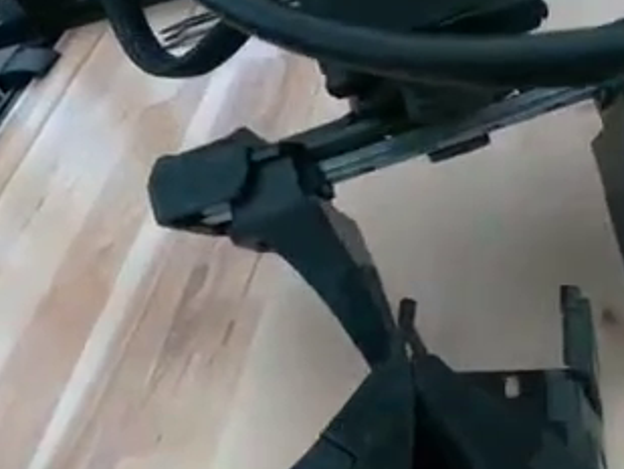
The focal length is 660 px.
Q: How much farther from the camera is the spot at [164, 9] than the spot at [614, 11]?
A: 20.1 cm.
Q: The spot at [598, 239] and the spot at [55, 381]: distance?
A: 23.1 cm.
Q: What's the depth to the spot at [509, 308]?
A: 21.7 cm.
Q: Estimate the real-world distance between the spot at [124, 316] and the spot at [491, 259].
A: 16.5 cm.
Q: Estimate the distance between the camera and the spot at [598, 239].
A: 21.9 cm.
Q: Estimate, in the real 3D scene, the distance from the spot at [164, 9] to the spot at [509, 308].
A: 37.4 cm.
